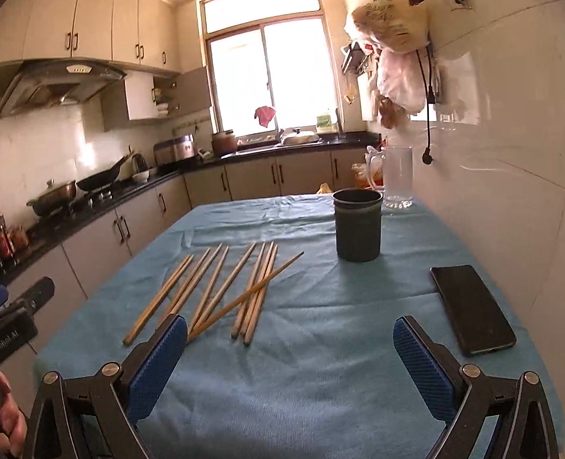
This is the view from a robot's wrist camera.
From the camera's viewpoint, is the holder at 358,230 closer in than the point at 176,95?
yes
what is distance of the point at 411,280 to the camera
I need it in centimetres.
Estimated at 31.3 centimetres.
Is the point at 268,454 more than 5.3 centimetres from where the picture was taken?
yes
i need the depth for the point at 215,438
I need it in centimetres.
Somewhere near 14.7 centimetres.
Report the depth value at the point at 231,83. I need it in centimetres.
Estimated at 202.6 centimetres.
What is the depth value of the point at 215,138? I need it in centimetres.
Maybe 196.2 centimetres.
